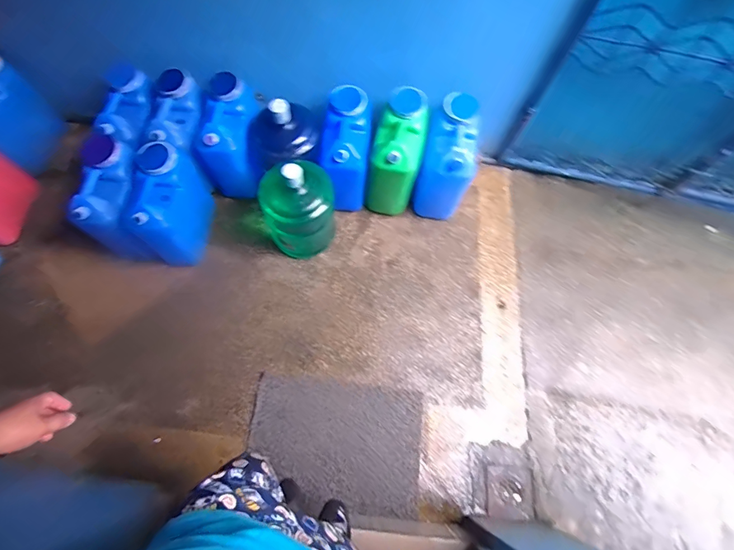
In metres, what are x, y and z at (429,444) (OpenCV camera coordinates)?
(0.214, 0.587, 1.482)

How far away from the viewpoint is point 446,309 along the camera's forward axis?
164.0cm

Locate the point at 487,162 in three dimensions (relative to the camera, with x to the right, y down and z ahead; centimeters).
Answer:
(54.4, -51.8, 183.7)

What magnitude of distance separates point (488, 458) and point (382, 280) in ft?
2.367

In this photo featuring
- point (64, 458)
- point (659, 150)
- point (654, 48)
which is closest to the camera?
point (654, 48)

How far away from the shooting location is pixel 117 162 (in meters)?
1.344

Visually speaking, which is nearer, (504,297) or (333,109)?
(333,109)

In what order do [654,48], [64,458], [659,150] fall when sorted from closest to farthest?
[654,48] → [64,458] → [659,150]

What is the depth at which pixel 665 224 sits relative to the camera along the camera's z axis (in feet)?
6.009

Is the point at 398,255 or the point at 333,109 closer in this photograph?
the point at 333,109

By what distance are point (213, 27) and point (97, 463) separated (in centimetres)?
155.9

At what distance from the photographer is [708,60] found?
1222 mm

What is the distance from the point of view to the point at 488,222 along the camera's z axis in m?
1.745

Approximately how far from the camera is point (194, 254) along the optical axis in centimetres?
163.6

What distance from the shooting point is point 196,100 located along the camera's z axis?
1.533 m

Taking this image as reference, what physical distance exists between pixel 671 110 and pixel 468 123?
0.690 meters

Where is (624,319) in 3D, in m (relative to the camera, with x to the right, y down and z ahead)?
(0.993, 0.164, 1.647)

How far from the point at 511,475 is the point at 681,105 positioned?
1381mm

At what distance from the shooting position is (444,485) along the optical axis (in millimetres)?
1442

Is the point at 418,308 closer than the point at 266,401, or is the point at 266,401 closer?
the point at 266,401

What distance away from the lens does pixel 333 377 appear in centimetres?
152.7

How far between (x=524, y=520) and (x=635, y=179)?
1400 mm

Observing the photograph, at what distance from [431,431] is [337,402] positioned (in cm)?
34.7
